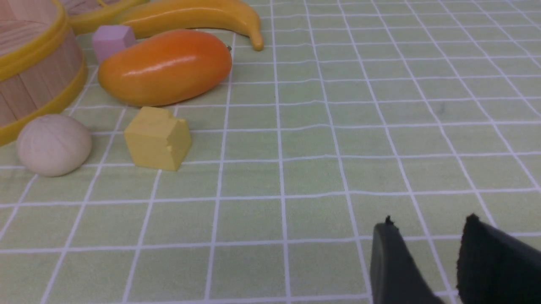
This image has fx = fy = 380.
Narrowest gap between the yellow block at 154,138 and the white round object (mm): 35 mm
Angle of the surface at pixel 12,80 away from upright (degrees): 9 deg
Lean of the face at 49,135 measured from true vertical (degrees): 64 deg
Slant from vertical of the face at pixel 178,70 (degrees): 29 deg
